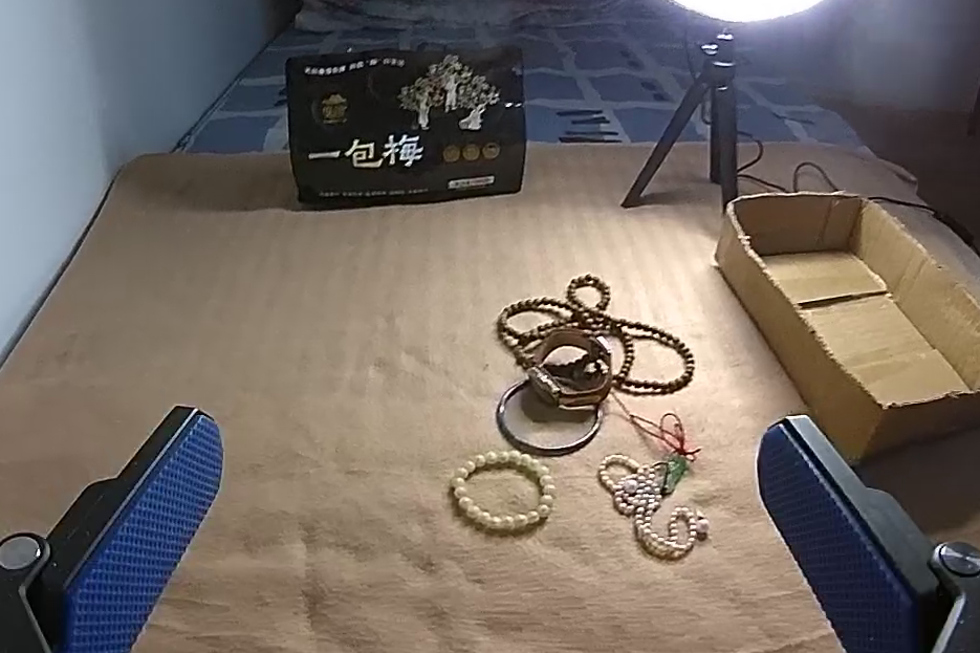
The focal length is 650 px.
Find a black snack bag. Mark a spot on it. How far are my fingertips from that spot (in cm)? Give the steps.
Where the fingertips would meet: pixel (482, 401), depth ≈ 13.1 cm
Black snack bag: pixel (410, 128), depth ≈ 62.3 cm
Ahead = object depth - fingertip depth = 62.3 - 13.1 = 49.2 cm
Right of the fingertips ≈ -7.1 cm
Down from the fingertips ≈ -13.7 cm
Distance = √(ahead² + right² + down²) = √(49.2² + (-7.1)² + (-13.7)²) = 51.6 cm
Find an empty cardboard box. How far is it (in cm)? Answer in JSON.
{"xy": [865, 321], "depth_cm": 48.3}
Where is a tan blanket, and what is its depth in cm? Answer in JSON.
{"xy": [295, 368], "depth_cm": 45.0}
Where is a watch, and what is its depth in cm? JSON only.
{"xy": [567, 374], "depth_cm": 45.0}
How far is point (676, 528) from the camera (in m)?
0.339
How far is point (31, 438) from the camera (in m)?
0.365
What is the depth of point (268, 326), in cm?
48.8
